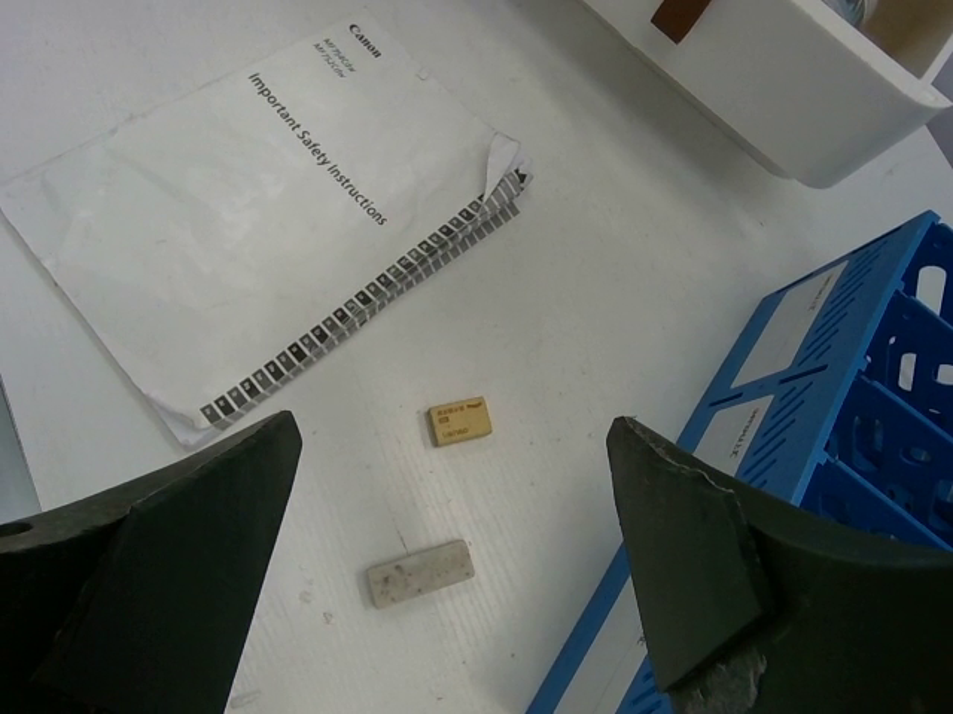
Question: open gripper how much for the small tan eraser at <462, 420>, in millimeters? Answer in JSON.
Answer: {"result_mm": 22}

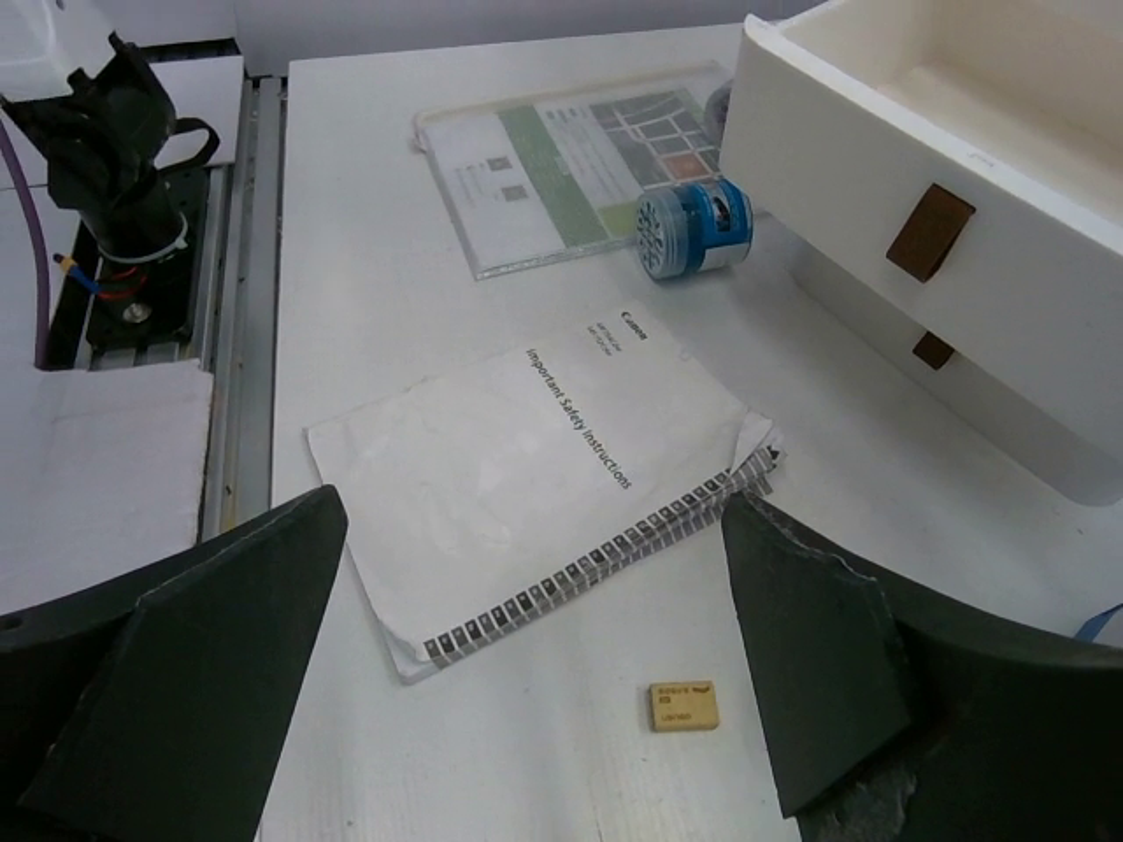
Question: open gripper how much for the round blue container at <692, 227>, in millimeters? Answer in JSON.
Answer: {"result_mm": 86}

